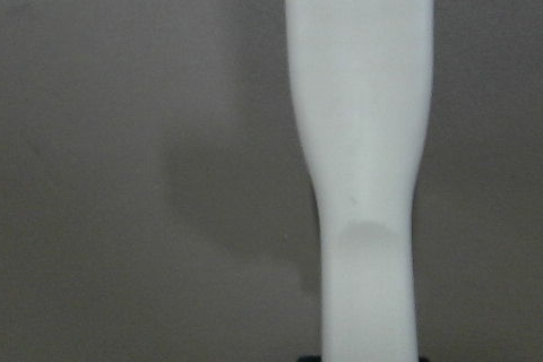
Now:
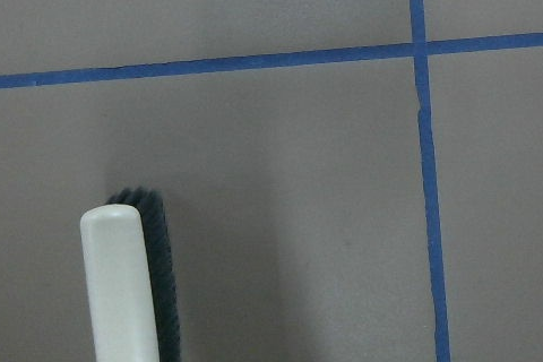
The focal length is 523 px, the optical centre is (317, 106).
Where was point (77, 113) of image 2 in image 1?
out of view
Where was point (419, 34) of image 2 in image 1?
out of view
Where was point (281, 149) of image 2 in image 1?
out of view
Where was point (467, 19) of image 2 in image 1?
out of view
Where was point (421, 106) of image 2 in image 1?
out of view
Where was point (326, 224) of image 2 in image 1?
out of view
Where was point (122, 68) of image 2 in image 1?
out of view
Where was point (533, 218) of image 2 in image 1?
out of view
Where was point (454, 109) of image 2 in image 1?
out of view
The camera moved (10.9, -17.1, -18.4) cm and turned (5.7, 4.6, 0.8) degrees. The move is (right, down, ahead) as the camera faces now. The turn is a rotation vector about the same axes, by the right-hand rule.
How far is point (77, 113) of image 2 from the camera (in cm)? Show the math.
Same point in image 1: out of view, so can't triangulate
Depth by eye ≈ 39.0 cm
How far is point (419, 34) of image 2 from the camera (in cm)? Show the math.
Same point in image 1: out of view, so can't triangulate
Depth by eye ≈ 38.2 cm
